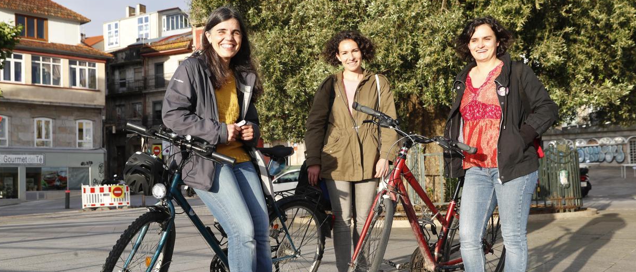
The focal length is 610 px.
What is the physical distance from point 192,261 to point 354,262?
9.19 feet

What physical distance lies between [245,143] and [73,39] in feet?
126

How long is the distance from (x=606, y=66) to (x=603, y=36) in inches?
27.4

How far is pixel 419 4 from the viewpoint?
9.43m

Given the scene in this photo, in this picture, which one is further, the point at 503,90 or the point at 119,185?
the point at 119,185

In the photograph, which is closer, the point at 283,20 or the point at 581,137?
the point at 283,20

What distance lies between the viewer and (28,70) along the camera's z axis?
116 ft

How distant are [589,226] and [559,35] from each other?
315 centimetres

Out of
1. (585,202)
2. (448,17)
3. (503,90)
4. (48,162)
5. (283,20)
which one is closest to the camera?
(503,90)

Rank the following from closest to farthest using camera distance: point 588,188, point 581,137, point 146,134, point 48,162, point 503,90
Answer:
point 146,134 < point 503,90 < point 588,188 < point 48,162 < point 581,137

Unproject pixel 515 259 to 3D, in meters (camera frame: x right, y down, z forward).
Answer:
(1.22, 0.76, 3.75)

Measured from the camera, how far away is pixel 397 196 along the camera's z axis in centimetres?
414

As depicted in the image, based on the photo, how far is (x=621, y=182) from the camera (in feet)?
106

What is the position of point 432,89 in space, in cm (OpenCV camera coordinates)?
(187, -75, 987)

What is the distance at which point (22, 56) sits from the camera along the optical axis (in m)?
35.3

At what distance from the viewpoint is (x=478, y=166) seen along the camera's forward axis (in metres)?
3.91

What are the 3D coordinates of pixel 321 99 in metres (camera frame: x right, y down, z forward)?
(0.03, -0.28, 4.62)

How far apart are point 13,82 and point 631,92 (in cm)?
3295

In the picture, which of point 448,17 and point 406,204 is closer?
point 406,204

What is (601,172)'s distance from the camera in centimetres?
4383

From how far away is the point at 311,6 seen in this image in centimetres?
1062

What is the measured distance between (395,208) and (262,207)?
1.17 meters

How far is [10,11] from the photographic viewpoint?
35408mm
